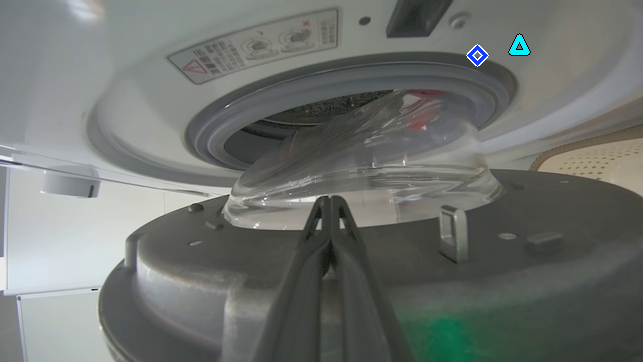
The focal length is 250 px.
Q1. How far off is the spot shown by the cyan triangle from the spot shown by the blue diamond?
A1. ~0.020 metres

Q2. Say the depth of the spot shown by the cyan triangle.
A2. ~0.119 metres

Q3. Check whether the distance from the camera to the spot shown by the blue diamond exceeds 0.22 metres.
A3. no

